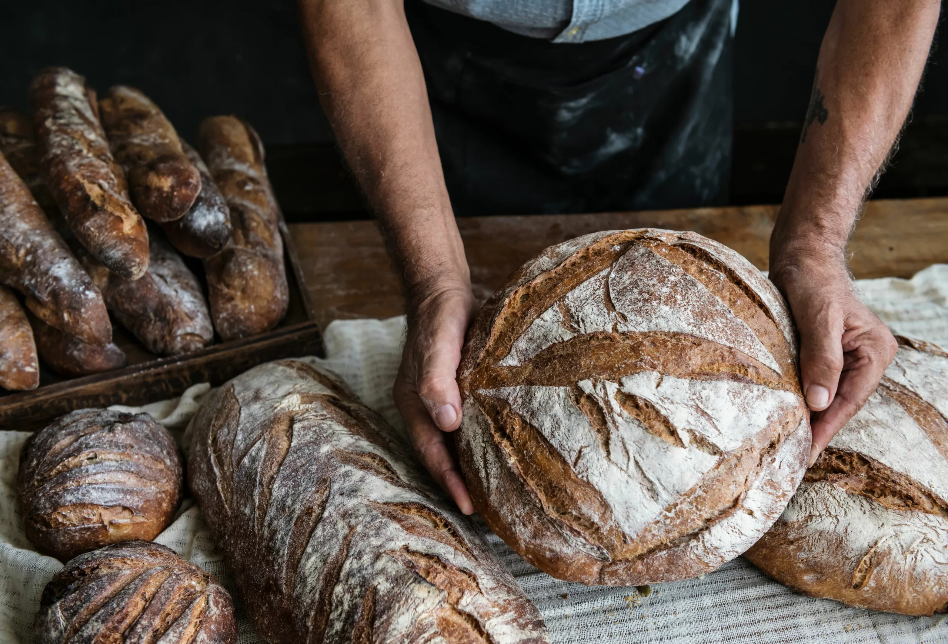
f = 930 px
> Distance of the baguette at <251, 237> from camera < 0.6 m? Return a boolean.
false
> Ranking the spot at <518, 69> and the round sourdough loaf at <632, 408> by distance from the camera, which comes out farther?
spot at <518, 69>
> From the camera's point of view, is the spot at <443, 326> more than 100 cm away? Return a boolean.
false
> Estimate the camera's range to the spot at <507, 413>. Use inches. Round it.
27
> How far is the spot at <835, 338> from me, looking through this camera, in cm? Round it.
71
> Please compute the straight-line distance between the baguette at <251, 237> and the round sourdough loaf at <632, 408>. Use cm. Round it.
51
